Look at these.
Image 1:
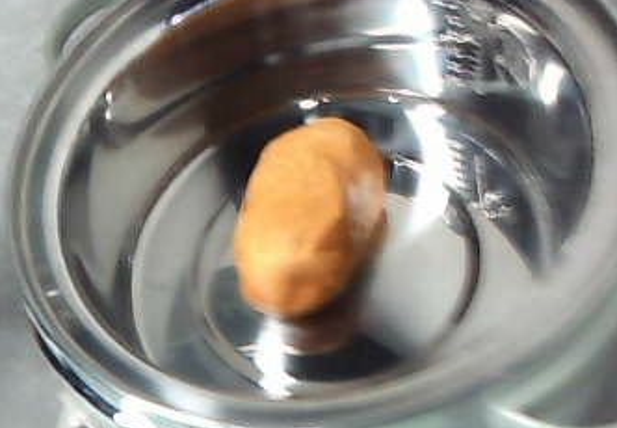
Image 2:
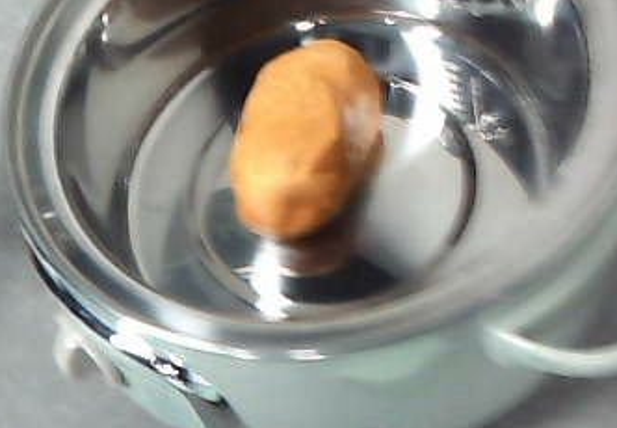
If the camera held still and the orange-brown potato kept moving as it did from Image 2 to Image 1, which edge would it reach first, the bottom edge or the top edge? the bottom edge
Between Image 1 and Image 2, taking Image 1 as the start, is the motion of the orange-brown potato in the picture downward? no
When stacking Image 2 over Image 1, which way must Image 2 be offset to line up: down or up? down
